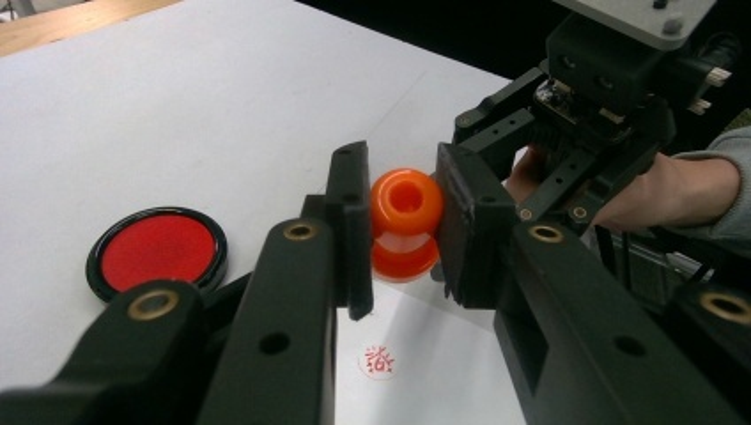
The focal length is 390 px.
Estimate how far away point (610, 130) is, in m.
0.170
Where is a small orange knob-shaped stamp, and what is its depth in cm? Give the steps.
Position in the image: (404, 192)
Endpoints: (406, 169), (406, 280)
Apparent size = 280 − 169 = 111 px
Actual size ≈ 3.3 cm
Distance from the camera = focal length × actual size / apparent size = 390 × 3.3 / 111 = 11.6 cm
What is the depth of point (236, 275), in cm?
22.2
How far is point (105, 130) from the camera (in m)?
0.282
